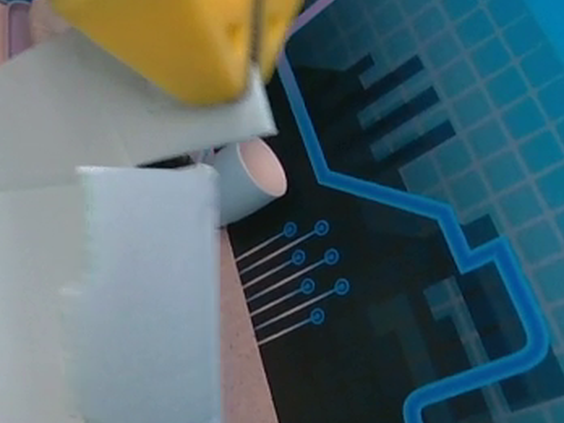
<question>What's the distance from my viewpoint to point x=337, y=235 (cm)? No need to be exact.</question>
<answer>Approximately 72 centimeters.</answer>
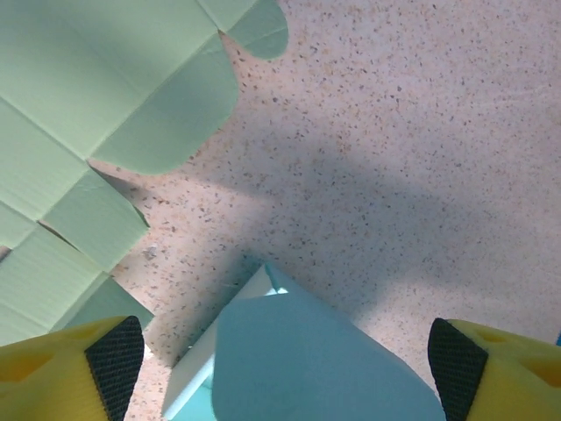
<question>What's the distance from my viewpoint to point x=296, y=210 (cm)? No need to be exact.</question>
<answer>Approximately 25 centimeters.</answer>
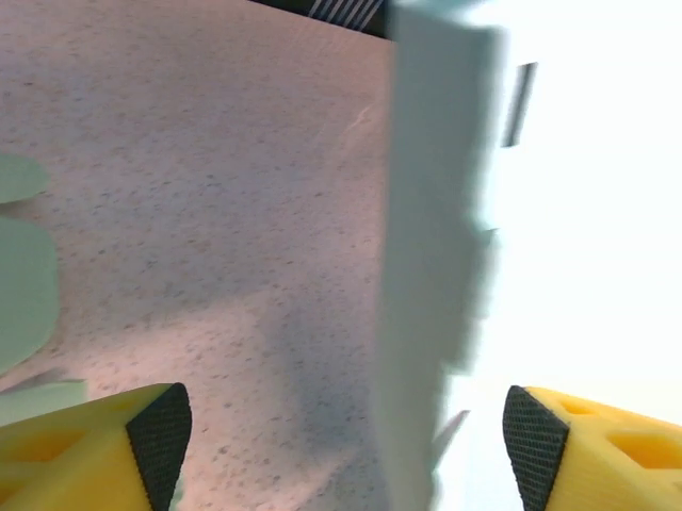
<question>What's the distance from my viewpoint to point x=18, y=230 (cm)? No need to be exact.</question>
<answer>Approximately 24 centimeters.</answer>
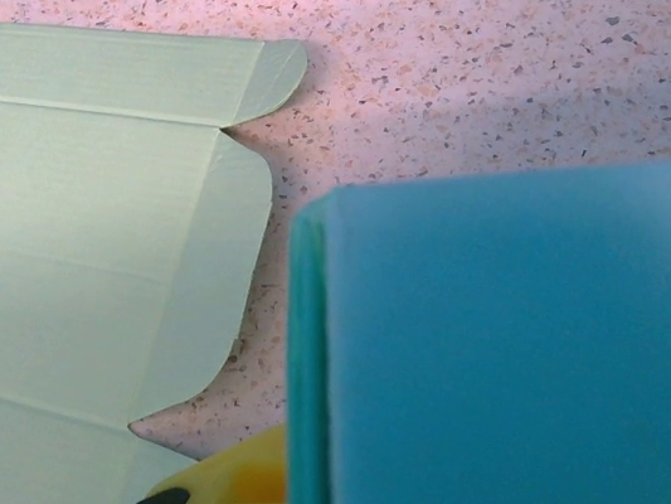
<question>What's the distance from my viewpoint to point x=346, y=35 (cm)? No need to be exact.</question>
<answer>Approximately 19 centimeters.</answer>
